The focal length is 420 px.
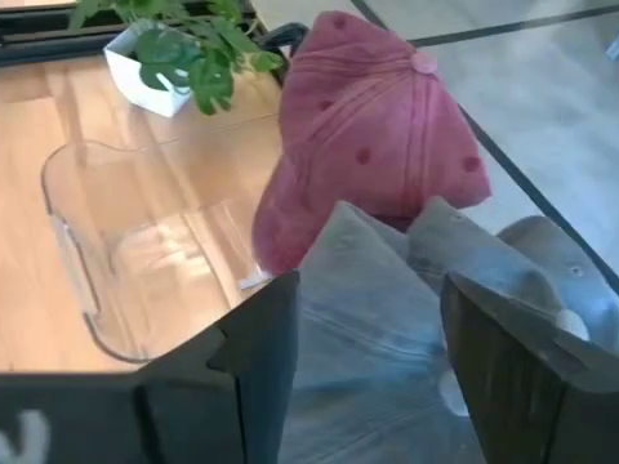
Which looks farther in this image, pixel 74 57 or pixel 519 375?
pixel 74 57

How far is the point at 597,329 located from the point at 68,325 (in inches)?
14.09

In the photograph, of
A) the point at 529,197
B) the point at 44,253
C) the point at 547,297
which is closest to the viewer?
the point at 547,297

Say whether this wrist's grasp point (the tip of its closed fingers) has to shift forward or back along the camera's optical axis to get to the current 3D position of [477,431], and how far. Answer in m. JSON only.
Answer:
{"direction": "back", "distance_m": 0.023}

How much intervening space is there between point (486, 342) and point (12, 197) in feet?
1.41

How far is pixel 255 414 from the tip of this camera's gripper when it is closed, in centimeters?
4.9

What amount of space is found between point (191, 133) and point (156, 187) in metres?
0.08

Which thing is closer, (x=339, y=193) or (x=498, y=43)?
(x=339, y=193)

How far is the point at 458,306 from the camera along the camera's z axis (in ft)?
0.30

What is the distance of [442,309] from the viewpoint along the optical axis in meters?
0.10

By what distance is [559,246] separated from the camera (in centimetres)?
22.2

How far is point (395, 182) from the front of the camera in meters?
0.26

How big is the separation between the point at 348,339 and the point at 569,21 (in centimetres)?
346.3

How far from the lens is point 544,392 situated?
0.06m

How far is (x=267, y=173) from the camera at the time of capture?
447 mm

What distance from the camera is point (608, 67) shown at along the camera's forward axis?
2490mm

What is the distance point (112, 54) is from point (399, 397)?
1.337 ft

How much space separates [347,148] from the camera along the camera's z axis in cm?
27.0

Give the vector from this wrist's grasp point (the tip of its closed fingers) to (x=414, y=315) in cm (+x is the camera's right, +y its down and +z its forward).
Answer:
(2.7, 1.6, 6.5)

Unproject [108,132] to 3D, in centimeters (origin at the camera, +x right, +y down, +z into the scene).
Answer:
(-20.7, -10.3, 44.5)

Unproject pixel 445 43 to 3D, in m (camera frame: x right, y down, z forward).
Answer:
(0.775, -1.074, 2.336)

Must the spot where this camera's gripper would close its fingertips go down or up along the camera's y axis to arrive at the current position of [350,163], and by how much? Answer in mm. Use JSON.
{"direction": "up", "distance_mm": 63}

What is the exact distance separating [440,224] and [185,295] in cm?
23.2

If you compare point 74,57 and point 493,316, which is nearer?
point 493,316

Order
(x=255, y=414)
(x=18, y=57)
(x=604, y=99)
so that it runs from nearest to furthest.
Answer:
(x=255, y=414), (x=18, y=57), (x=604, y=99)

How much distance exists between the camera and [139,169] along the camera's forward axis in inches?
16.72

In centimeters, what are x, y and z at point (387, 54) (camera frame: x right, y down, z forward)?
(5.3, -11.9, 27.8)
